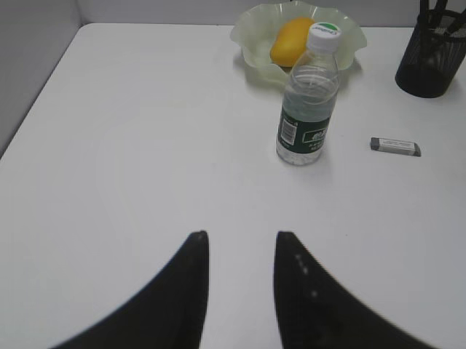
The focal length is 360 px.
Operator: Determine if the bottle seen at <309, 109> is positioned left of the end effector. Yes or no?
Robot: No.
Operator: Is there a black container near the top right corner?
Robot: Yes, a black container stands near the top right corner.
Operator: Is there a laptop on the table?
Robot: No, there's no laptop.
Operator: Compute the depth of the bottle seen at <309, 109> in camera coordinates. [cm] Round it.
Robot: 39 cm.
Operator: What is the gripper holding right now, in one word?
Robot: Nothing
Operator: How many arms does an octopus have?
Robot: An octopus has eight arms.
